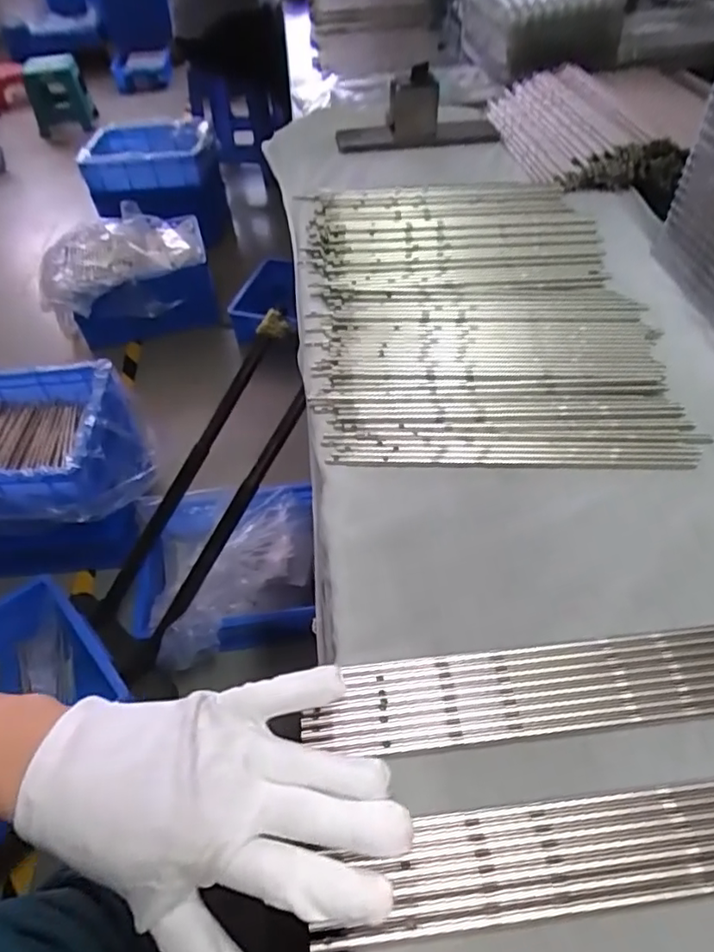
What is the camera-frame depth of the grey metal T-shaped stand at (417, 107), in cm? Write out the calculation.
Edges: (335, 140), (495, 128)
Real size across the view ≈ 21.1 cm
Apparent size = sqrt((495 - 335)^2 + (140 - 128)^2) = 160 px
Focal length ≈ 590 px
Depth = focal length * real size / apparent size = 590 * 21.1 / 160 = 77.8 cm
